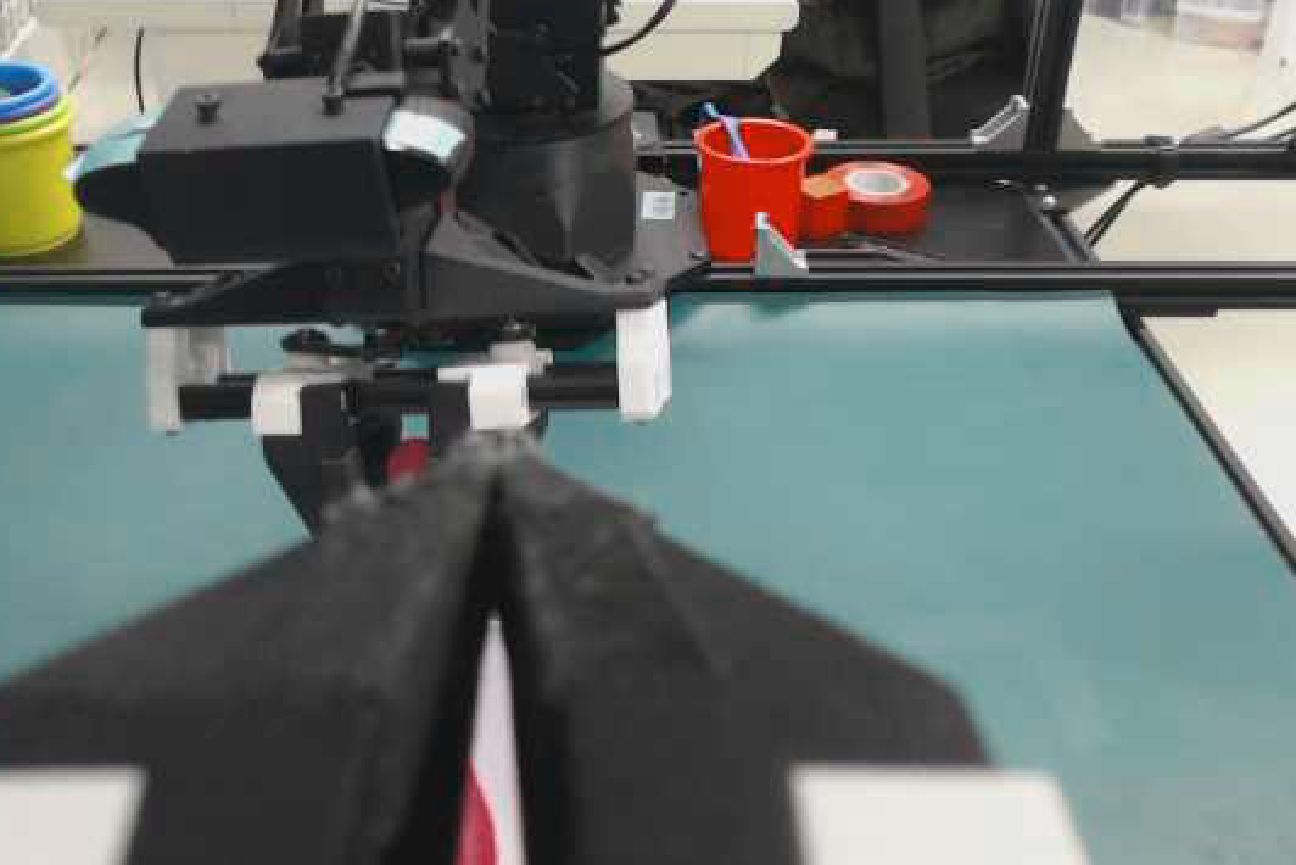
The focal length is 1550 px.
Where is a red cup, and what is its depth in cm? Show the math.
Position in the image: (749, 186)
Endpoints: (700, 190), (802, 190)
Apparent span = 802 - 700 = 102 px
Actual span ≈ 5.6 cm
Distance = focal length * actual span / apparent span = 1550 * 5.6 / 102 = 85.1 cm
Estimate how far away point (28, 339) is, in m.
0.783
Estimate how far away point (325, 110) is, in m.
0.379
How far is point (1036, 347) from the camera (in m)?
0.769
